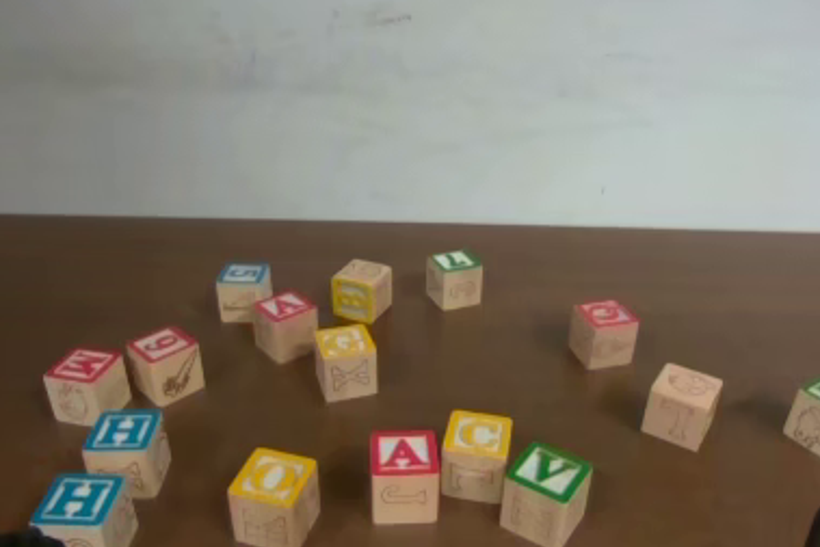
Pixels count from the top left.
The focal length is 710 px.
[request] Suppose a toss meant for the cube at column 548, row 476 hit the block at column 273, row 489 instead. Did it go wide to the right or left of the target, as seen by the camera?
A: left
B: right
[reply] A
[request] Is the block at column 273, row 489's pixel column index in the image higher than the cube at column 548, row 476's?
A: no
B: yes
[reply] A
